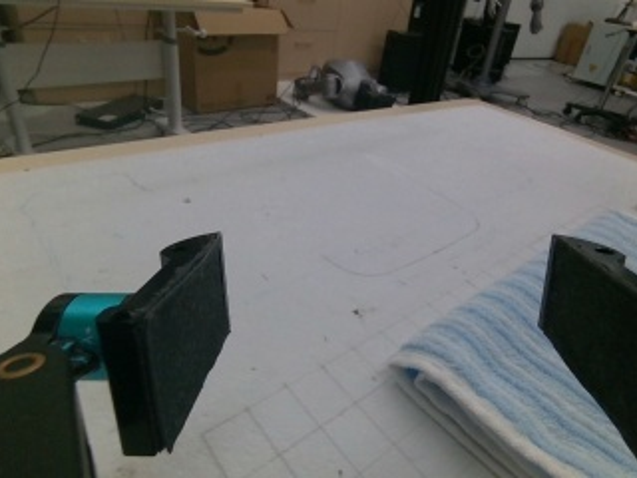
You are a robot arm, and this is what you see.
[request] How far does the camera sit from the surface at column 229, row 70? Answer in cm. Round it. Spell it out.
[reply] Two hundred thirty-two centimetres
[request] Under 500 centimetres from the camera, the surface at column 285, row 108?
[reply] Yes
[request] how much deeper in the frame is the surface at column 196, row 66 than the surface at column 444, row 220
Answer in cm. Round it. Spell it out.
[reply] One hundred eighty-seven centimetres
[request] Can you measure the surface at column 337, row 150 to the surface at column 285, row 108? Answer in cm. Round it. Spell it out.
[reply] Two hundred eighteen centimetres
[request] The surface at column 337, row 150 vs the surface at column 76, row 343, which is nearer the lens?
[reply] The surface at column 76, row 343
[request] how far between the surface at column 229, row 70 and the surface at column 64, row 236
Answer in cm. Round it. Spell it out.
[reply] Two hundred twenty-six centimetres
